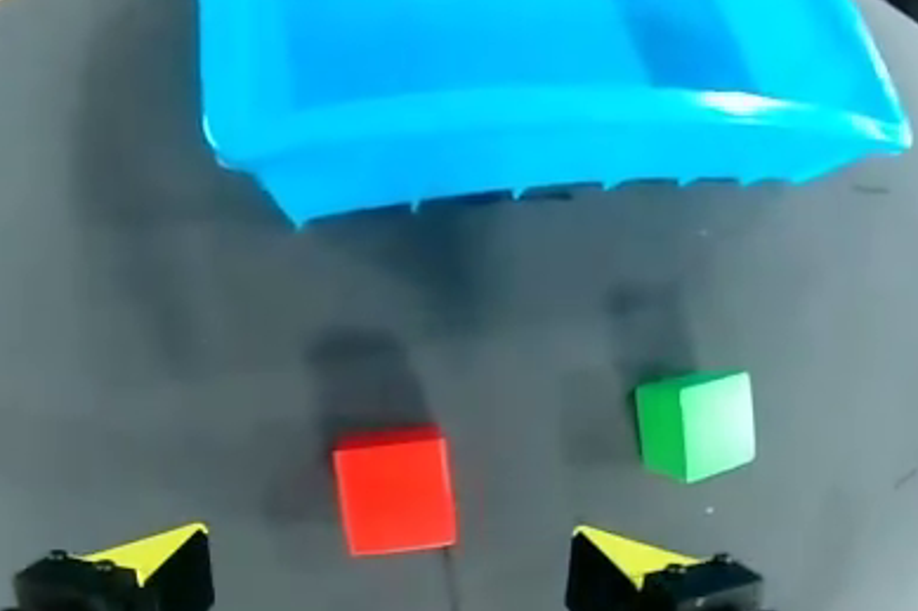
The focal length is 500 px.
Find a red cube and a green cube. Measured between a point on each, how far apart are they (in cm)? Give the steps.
Red cube: at (395, 491), depth: about 12.6 cm
Green cube: at (694, 425), depth: about 12.4 cm
Offset in the image plane: about 8.9 cm
Depth offset = 12.6 - 12.4 = 0.2 cm
Straight-line distance = sqrt(offset in the image plane^2 + depth offset^2) = sqrt(8.9^2 + 0.2^2) = 8.9 cm
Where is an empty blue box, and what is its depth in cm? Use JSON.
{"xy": [322, 130], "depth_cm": 8.5}
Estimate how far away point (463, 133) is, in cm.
8.9
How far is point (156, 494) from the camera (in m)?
0.149
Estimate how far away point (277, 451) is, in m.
0.151
